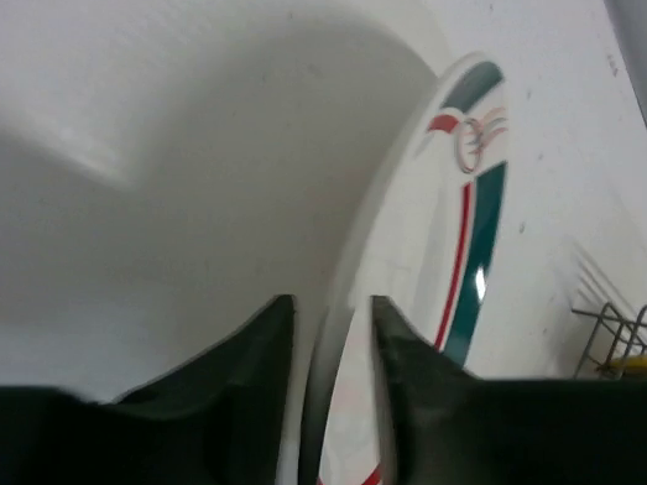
estimated depth of the spot at (x=523, y=82):
260 mm.
the spot at (x=646, y=218) observed depth:
456 mm.
range the spot at (x=506, y=448) to the spot at (x=554, y=454):
3 mm.
